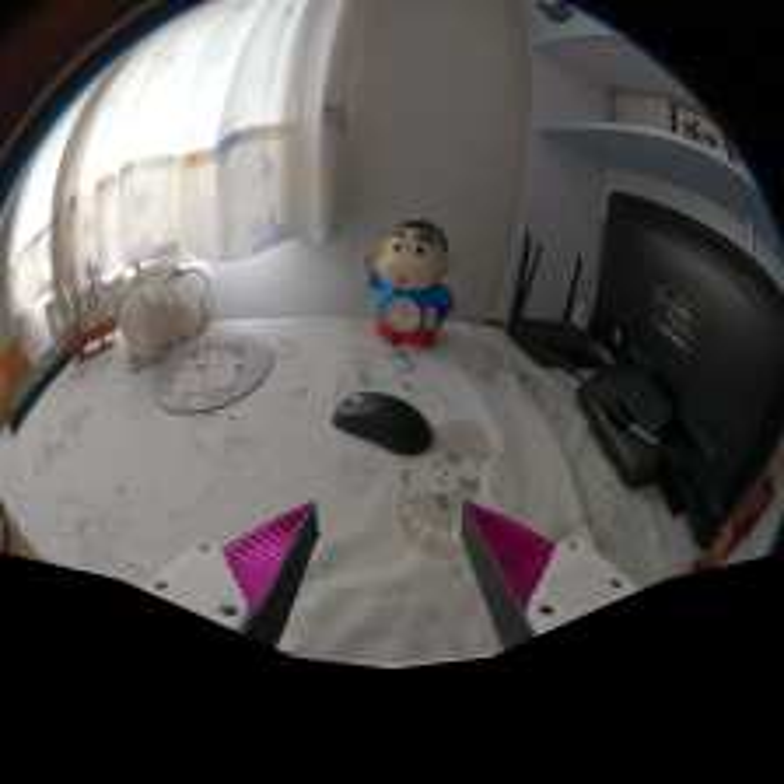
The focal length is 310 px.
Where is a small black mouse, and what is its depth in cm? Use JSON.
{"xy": [386, 421], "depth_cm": 35.6}
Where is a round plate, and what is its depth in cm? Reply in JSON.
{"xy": [208, 372], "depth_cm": 43.5}
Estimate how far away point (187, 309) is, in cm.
48.7
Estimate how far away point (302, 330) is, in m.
0.561
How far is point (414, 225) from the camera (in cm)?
42.7
